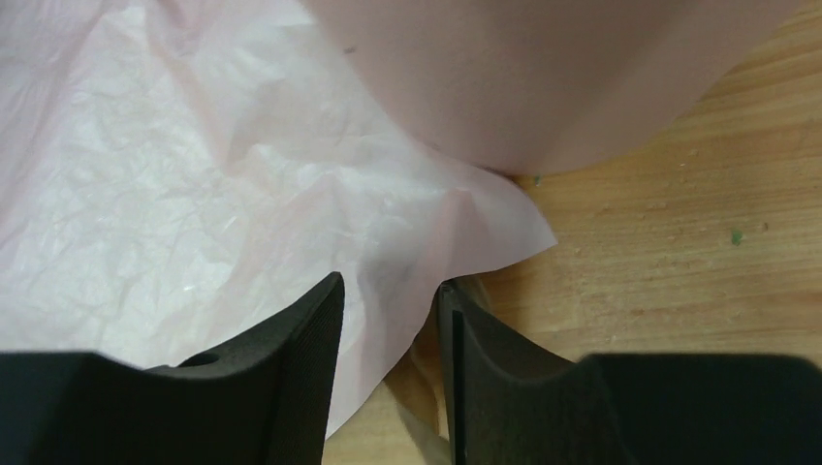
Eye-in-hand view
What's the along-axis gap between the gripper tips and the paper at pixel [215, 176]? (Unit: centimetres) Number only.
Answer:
5.8
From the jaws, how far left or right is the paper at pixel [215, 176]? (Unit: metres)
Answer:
left: 0.081
